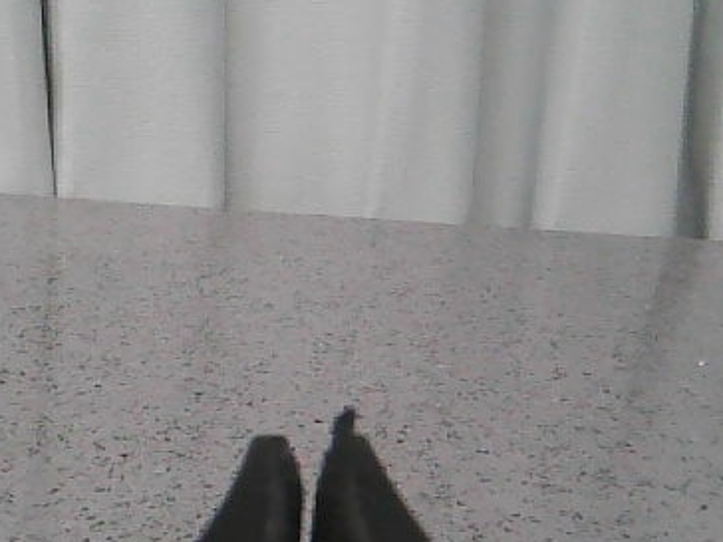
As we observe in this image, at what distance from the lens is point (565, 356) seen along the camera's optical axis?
1.483 feet

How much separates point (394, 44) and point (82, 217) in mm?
216

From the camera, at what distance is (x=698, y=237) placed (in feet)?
2.211

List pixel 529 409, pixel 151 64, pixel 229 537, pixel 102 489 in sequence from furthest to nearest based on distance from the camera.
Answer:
pixel 151 64
pixel 529 409
pixel 102 489
pixel 229 537

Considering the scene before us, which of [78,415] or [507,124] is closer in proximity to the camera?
[78,415]

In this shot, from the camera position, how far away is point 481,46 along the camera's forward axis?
0.603m

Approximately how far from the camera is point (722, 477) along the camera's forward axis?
36.2 centimetres

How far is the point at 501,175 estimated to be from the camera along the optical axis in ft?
2.142

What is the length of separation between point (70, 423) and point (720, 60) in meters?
0.477

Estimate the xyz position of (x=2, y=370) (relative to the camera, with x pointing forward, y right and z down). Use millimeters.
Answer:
(388, -143, 40)

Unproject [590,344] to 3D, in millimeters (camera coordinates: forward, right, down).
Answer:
(467, 107, 34)

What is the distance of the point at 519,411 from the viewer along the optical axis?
394 mm

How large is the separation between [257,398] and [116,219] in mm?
243

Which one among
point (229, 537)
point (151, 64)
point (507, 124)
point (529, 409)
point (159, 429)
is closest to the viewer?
point (229, 537)

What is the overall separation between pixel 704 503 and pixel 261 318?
0.684 ft

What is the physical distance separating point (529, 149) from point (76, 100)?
29.2cm

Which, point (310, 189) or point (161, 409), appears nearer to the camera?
point (161, 409)

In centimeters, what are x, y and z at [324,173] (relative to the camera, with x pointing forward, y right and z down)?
(64.1, -2.4, -6.4)

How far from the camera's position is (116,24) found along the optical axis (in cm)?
58.4

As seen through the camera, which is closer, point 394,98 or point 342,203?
point 394,98

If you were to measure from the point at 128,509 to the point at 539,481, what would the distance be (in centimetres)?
14.0

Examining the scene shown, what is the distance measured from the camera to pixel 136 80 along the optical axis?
0.597 meters

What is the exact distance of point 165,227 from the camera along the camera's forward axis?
577 mm
